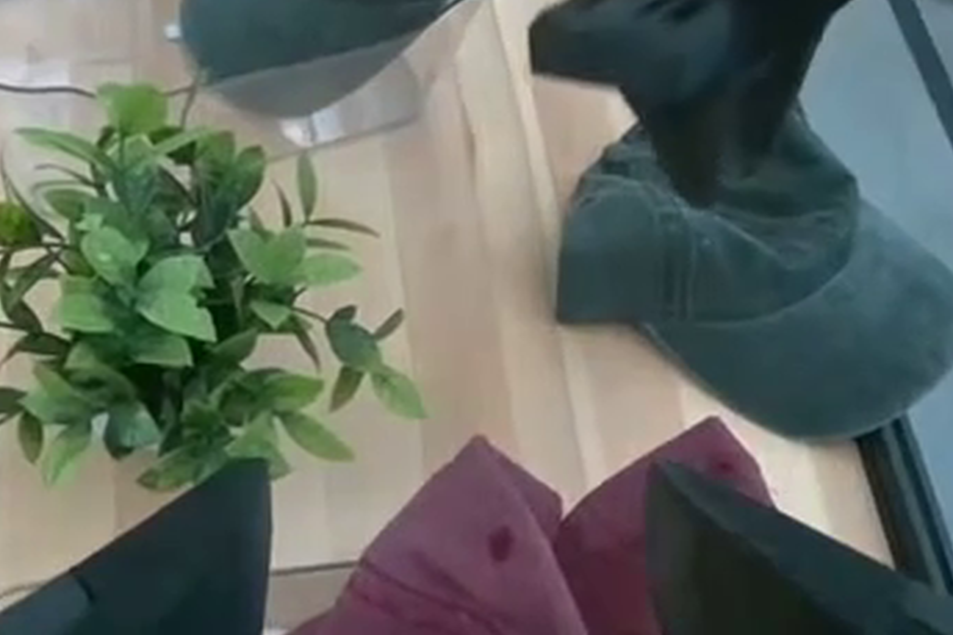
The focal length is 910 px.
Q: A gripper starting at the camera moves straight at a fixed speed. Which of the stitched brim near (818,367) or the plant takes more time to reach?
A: The stitched brim
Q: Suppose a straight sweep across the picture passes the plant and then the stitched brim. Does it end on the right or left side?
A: Right
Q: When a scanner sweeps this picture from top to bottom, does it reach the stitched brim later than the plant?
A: Yes
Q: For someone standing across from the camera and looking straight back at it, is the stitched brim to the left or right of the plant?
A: Left
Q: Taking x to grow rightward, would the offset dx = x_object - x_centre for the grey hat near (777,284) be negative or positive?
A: Positive
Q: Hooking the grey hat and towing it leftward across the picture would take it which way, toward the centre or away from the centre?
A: Toward the centre
